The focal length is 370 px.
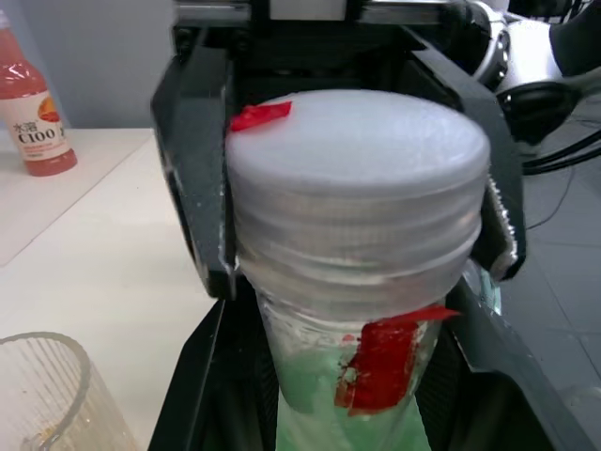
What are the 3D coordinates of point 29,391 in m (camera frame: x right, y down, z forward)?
(-0.116, 0.071, 0.156)

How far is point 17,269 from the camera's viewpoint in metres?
0.333

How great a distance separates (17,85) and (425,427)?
0.569 metres

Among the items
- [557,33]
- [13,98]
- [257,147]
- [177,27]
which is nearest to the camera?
[257,147]

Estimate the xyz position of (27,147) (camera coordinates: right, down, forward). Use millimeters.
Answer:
(-353, -100, 472)

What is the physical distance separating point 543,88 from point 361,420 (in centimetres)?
23.3

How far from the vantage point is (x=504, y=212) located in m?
0.056

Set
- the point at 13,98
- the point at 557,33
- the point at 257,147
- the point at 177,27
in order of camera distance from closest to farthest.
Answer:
the point at 257,147 → the point at 177,27 → the point at 557,33 → the point at 13,98

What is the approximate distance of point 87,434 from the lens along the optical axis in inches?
5.19

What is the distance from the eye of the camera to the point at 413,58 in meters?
0.086

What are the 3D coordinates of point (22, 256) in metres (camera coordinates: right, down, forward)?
(-0.265, 0.031, 0.347)

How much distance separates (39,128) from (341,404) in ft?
1.825

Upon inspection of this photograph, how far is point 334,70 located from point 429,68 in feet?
0.085

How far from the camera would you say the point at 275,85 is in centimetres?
9.6

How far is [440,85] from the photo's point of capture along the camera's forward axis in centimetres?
7.4

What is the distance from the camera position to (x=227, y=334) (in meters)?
0.061

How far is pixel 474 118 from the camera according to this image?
0.227 feet

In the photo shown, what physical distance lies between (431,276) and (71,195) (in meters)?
0.494

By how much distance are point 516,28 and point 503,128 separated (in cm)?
20.6

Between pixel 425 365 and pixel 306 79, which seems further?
pixel 306 79

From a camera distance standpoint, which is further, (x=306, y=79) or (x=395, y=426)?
(x=306, y=79)

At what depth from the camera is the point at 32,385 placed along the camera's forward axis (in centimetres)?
15.6

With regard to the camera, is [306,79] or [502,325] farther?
[306,79]
